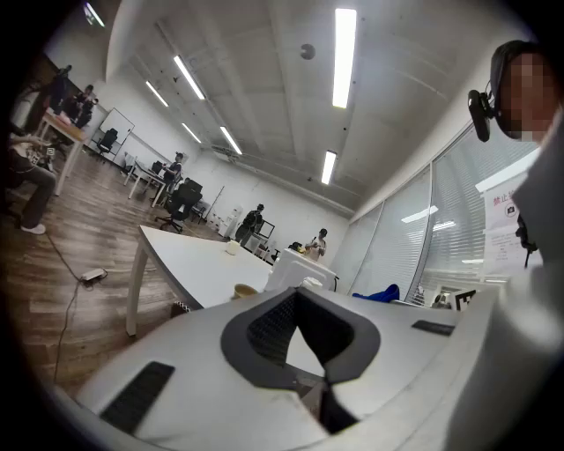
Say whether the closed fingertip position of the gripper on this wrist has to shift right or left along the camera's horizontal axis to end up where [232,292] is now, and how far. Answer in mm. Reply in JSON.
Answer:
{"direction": "left", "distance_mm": 241}

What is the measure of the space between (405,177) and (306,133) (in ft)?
8.03

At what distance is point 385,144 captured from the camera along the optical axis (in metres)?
2.07

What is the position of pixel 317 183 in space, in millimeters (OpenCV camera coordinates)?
(884, -1246, 4133)

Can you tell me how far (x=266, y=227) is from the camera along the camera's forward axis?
3.79 metres

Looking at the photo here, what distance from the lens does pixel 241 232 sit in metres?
3.40

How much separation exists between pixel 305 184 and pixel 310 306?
4336mm

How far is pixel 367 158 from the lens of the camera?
2641mm

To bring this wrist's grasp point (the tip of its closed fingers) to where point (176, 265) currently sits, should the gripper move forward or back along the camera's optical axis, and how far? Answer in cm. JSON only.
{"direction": "forward", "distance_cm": 29.1}

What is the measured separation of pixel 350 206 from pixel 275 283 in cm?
397.4

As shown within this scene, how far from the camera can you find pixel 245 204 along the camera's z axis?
443.4 centimetres

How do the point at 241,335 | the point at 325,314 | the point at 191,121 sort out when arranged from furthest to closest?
the point at 191,121 → the point at 325,314 → the point at 241,335

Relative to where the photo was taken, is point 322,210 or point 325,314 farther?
point 322,210

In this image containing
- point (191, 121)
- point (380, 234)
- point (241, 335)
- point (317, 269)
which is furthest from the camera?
point (191, 121)

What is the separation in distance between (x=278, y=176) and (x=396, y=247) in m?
4.01

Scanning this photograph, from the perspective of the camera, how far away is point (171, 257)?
41.9cm

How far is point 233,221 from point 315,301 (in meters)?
4.49

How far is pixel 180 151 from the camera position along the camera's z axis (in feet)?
12.61

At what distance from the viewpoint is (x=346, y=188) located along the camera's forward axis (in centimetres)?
372.7

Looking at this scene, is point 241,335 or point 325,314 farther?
point 325,314

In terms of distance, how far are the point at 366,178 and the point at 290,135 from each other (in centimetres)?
233.3

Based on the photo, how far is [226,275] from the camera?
0.58 metres

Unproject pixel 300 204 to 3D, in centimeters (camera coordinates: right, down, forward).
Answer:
(32.6, -57.8, 433.1)

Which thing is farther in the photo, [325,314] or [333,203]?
[333,203]

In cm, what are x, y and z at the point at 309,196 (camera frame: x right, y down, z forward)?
(65.5, -85.3, 436.7)

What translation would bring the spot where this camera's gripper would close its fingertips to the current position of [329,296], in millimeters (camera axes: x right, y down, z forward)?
(20, 1, -22)

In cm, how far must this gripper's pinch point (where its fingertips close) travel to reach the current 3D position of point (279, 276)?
55.9
